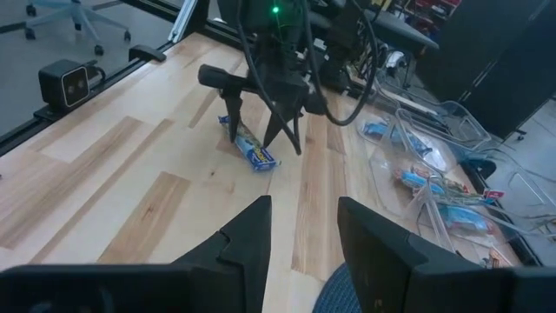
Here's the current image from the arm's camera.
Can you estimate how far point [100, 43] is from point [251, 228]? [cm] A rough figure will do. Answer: Approximately 266cm.
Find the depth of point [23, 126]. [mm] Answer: Approximately 318mm.
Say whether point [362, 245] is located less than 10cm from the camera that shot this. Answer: Yes.
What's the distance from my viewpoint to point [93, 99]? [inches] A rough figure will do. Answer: Approximately 16in.
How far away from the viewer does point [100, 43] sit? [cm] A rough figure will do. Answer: Approximately 217cm.
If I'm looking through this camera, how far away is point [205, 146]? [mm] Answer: Approximately 407mm.
